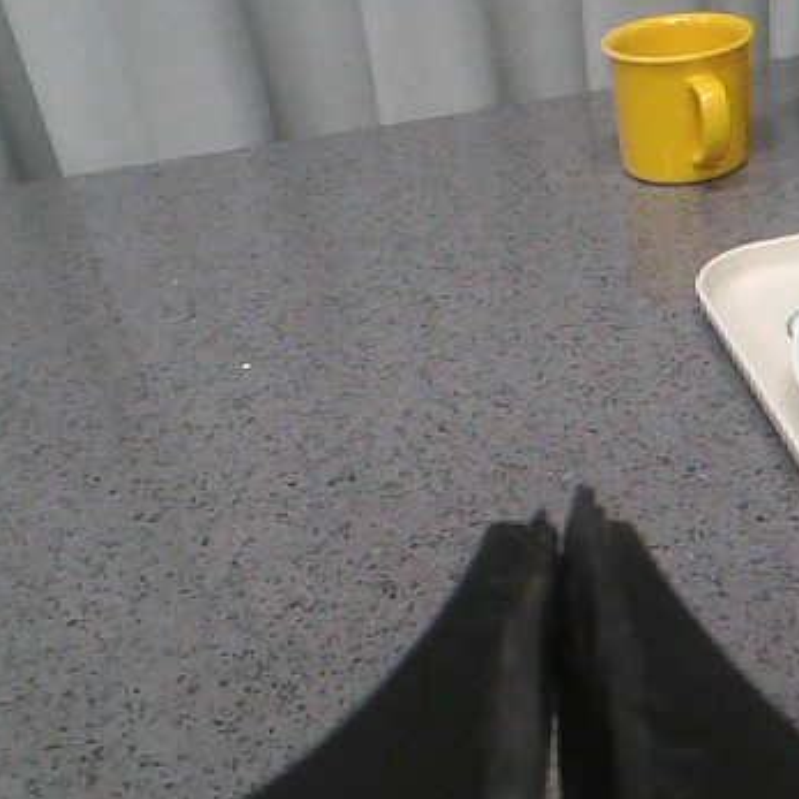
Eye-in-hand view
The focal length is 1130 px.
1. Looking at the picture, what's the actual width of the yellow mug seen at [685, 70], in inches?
2.6 inches
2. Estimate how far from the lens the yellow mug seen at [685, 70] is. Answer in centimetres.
54.6 centimetres
